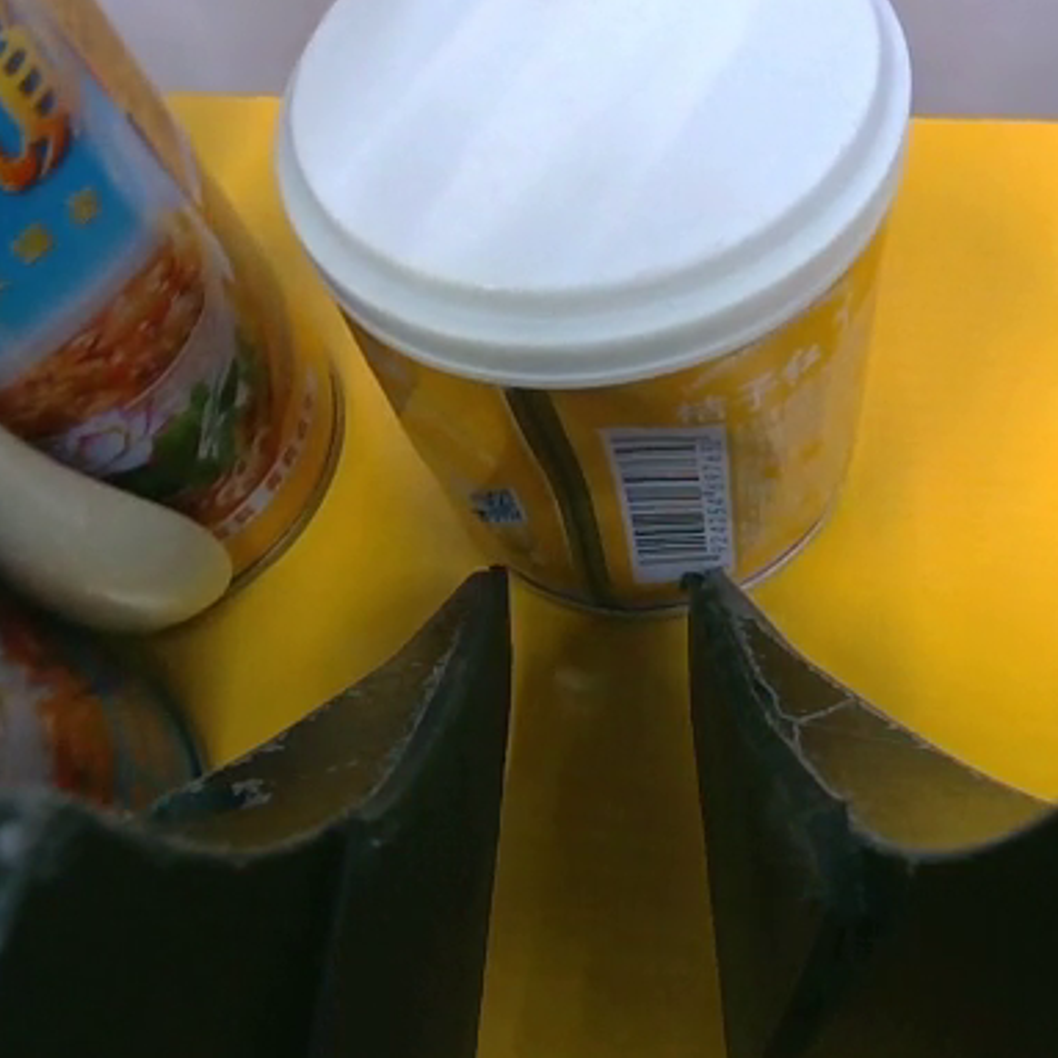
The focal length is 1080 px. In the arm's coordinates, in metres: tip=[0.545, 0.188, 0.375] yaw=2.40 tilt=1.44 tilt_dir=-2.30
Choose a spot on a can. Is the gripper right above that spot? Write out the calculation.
Can: at (595, 120)
Where the gripper would land: (596, 602)
Gap right in the image ≈ 0.009 m
Gap up in the image ≈ 0.017 m
Image right, in the arm's axes = (cos(yaw), sin(yaw)) = (cos(2.40), sin(2.40)) = (-0.737, 0.675)
Image up, in the arm's axes = (-sin(yaw), cos(yaw)) = (-0.675, -0.737)
Move = gap right · image right + gap up · image up = 0.009 · (-0.737, 0.675) + 0.017 · (-0.675, -0.737) = (-0.018, -0.006) m
New position = tip + move = (0.545, 0.188) + (-0.018, -0.006) = (0.527, 0.182) m
Distance to move = √((-0.018)² + (-0.006)²) = 0.019 m
Lined up (within 0.02 m)? 0.019 < 0.02, so yes
